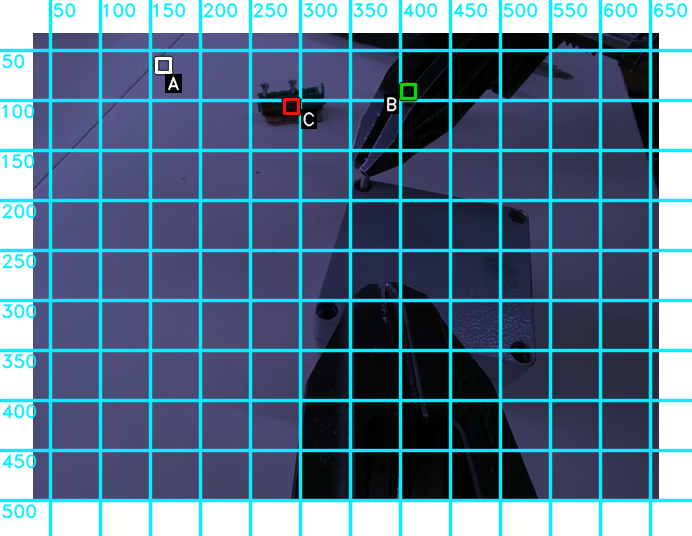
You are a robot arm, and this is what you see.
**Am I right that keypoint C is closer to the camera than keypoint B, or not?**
No.

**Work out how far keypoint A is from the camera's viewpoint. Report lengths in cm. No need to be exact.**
Around 31 cm.

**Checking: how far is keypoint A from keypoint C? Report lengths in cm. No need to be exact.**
Around 13 cm.

